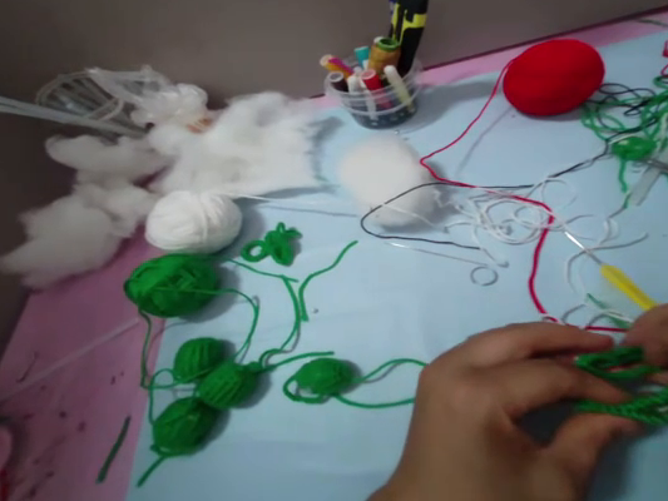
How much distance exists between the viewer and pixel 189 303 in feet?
1.08

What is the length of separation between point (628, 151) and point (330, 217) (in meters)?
0.26

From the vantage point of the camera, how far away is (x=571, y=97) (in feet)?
1.00

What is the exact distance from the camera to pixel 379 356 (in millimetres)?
291

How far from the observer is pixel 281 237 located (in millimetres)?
352

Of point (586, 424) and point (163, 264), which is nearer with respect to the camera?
point (586, 424)

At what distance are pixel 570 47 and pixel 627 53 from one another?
0.397 ft

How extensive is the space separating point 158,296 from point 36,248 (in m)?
0.16

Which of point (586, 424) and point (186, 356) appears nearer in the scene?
point (586, 424)

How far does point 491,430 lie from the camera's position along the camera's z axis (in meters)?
0.17

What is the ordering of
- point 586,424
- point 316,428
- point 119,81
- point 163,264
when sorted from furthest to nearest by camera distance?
point 119,81
point 163,264
point 316,428
point 586,424

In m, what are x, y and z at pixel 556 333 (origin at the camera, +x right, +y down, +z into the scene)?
(0.107, 0.052, 0.194)

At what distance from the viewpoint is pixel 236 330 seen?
0.34 metres

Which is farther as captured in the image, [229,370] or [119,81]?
[119,81]

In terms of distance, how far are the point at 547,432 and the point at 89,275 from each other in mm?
427

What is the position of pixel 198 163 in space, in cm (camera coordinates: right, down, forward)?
(-13.5, -11.7, 39.2)

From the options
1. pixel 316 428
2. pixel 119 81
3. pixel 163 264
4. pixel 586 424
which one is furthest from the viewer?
pixel 119 81

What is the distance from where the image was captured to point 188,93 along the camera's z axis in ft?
1.33

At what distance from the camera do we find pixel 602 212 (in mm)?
276

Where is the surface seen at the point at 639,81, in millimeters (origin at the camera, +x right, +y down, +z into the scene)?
(292, -212, 320)

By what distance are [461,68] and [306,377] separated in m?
0.44

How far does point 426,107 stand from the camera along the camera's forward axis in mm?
396

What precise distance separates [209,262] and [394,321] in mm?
185
